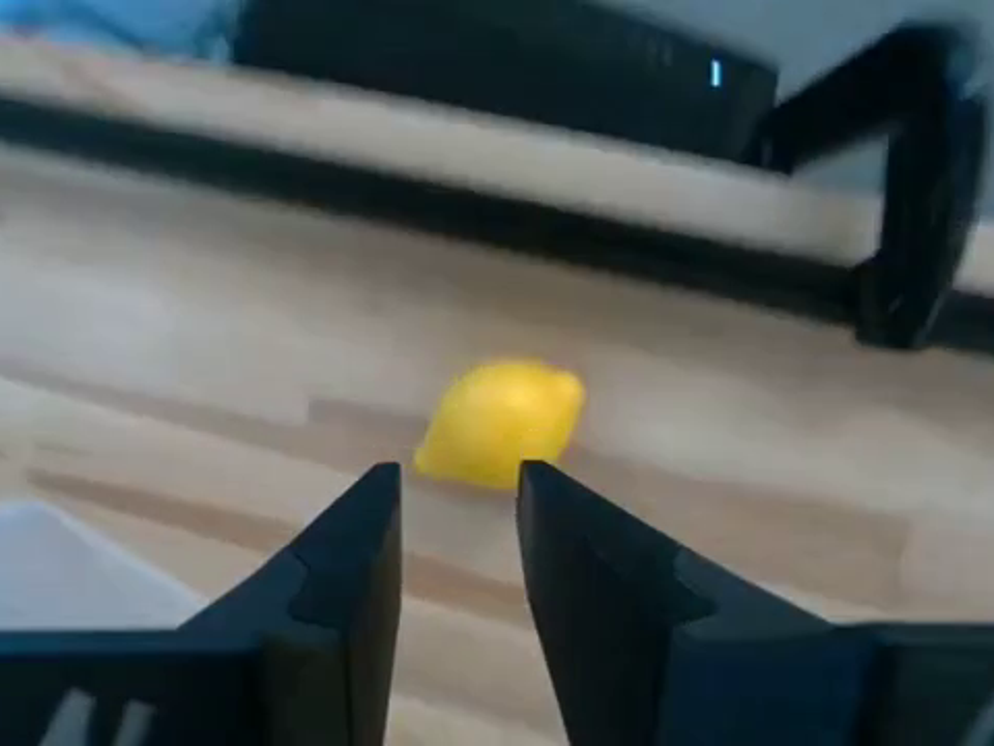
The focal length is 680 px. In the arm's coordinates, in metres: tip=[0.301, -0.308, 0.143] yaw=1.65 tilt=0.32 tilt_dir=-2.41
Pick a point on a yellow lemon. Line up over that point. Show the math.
Yellow lemon: pixel (508, 411)
Going straight down, the gripper lands at: (506, 391)
Offset right in the image ≈ 0.000 m
Offset up in the image ≈ -0.007 m
Image right, in the arm's axes = (cos(yaw), sin(yaw)) = (cos(1.65), sin(1.65)) = (-0.079, 0.997)
Image up, in the arm's axes = (-sin(yaw), cos(yaw)) = (-0.997, -0.079)
Move = offset right * image right + offset up * image up = 0.000 * (-0.079, 0.997) + (-0.007) * (-0.997, -0.079) = (0.007, 0.001) m
Target = tip + move = (0.301, -0.308) + (0.007, 0.001) = (0.308, -0.307) m
Length of the move = sqrt(0.007^2 + 0.001^2) = 0.007 m
Lined up to begin with (within 0.02 m)? 0.007 < 0.02, so yes
